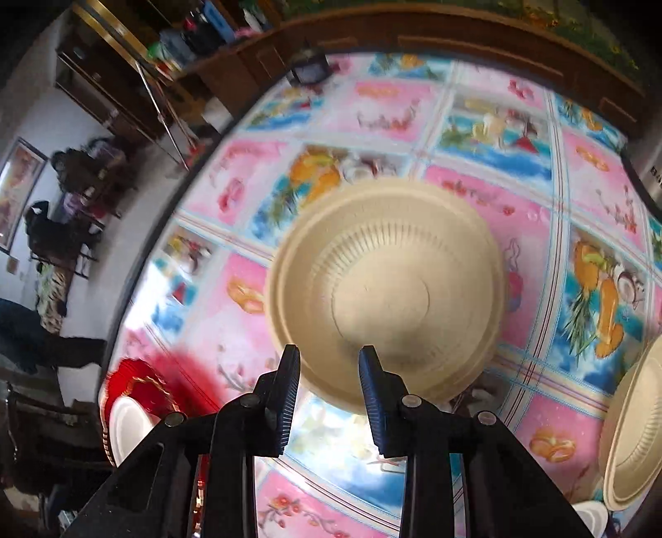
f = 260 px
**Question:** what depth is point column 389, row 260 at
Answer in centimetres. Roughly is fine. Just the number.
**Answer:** 18

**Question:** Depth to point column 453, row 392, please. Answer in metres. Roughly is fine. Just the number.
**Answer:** 0.13

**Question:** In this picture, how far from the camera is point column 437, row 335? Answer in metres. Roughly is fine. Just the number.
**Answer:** 0.16

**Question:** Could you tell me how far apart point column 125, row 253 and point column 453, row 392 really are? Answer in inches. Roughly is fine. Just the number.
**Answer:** 105

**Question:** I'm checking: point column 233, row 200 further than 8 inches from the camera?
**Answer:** yep

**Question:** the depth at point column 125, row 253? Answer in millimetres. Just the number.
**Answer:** 1856

